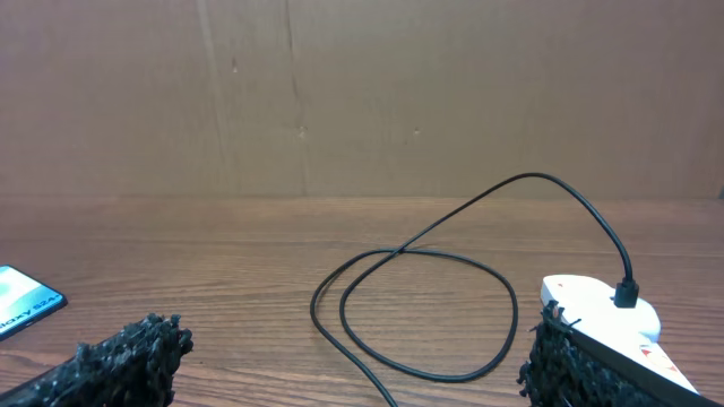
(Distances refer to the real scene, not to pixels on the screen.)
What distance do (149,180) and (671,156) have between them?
89.1cm

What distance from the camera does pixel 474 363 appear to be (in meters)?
0.31

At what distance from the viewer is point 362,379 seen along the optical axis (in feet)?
1.00

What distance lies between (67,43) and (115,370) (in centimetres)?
76.4

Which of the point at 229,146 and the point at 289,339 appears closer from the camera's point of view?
the point at 289,339

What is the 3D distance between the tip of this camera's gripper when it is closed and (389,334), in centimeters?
27.2

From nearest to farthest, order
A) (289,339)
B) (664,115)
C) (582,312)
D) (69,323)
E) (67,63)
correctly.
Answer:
(582,312)
(289,339)
(69,323)
(664,115)
(67,63)

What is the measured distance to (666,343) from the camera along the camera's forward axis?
32.0 centimetres

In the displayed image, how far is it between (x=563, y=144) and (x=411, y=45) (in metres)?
0.28

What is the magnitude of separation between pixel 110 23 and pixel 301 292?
54.7 centimetres

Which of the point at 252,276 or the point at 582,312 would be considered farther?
the point at 252,276

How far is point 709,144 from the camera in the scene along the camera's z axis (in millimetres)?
543

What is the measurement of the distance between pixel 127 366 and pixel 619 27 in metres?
0.65

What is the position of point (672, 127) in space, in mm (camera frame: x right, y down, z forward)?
(466, -111, 540)

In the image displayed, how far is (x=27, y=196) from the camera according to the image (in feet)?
2.45

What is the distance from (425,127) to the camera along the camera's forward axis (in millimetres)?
589

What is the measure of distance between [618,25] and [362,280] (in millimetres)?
488

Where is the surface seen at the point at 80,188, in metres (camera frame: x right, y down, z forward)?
(-0.556, -0.027, 0.728)

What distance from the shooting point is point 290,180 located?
660mm

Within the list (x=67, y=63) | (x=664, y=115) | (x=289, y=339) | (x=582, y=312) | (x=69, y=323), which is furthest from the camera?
(x=67, y=63)

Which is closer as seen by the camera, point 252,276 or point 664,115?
point 252,276

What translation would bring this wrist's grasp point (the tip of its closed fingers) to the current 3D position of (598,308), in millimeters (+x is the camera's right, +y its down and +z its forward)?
(191, 50, 195)

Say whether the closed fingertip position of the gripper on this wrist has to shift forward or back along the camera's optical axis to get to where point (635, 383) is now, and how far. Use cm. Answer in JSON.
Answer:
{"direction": "back", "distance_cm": 3.3}

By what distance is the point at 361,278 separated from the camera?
42.9cm

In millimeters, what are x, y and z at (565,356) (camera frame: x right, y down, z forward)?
(46, 34, 81)

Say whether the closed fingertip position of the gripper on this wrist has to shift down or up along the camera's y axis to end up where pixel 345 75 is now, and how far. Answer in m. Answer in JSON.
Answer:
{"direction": "up", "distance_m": 0.233}

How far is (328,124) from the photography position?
61.0 cm
